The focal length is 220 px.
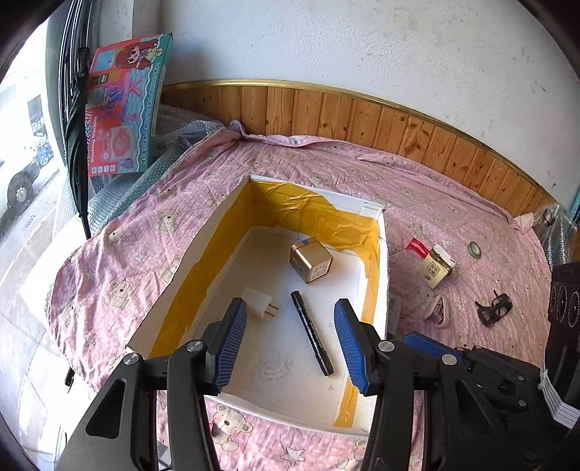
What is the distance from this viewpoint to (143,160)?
53.5cm

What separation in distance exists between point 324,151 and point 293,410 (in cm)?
69.0

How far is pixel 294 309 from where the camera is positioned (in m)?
0.322

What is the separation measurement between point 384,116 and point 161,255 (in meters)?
0.705

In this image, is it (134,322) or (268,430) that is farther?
(134,322)

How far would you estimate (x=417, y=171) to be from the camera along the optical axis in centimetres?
63.9

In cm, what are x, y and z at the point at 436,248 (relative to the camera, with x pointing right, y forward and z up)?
(26.3, 33.6, -0.5)

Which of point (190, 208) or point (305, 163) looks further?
point (305, 163)

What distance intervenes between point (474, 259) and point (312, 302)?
449 mm

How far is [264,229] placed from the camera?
423 mm

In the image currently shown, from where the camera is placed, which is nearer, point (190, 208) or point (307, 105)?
point (190, 208)

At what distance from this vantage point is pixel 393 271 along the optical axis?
0.388m

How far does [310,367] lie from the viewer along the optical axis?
0.868 ft

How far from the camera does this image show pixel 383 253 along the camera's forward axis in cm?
24.9

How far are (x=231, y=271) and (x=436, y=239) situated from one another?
47.3 cm

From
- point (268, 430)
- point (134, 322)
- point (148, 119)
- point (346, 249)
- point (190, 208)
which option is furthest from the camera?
point (148, 119)

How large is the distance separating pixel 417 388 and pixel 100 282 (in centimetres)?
47.0

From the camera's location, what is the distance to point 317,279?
36.1 centimetres

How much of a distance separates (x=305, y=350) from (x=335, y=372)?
2.02 inches

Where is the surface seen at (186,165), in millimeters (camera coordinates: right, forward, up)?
(-301, 567, 233)

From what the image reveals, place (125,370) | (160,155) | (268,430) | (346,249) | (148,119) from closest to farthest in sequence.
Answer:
1. (125,370)
2. (268,430)
3. (346,249)
4. (148,119)
5. (160,155)

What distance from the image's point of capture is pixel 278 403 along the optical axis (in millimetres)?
228

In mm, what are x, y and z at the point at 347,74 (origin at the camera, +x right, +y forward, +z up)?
(170, 504, 509)
